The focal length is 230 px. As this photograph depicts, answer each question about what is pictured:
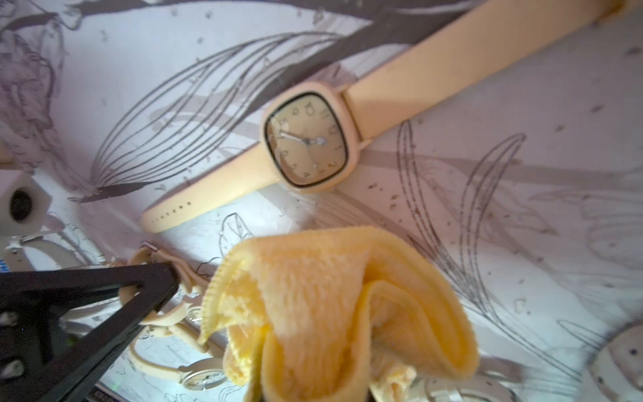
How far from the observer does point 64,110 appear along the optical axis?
131mm

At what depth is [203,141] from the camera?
104 mm

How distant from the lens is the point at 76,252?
0.655ft

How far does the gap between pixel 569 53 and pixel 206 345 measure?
9.13 inches

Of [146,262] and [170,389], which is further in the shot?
[170,389]

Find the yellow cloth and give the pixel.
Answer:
[313,296]

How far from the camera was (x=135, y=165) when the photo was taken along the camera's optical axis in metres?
0.13

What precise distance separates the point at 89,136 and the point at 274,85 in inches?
4.98

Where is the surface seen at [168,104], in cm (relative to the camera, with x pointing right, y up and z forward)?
(-6.7, 3.9, 10.3)

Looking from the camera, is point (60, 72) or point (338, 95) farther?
point (60, 72)

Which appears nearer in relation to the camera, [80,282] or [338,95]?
[338,95]

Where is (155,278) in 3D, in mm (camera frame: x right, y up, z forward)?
(-95, -45, 134)

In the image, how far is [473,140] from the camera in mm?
68

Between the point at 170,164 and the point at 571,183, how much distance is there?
0.516 feet

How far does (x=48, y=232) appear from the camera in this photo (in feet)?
0.62

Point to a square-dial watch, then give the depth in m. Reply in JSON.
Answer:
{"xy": [307, 139], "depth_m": 0.078}

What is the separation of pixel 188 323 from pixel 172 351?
0.07m

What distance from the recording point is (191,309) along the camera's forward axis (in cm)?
15.5

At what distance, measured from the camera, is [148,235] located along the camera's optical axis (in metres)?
0.15
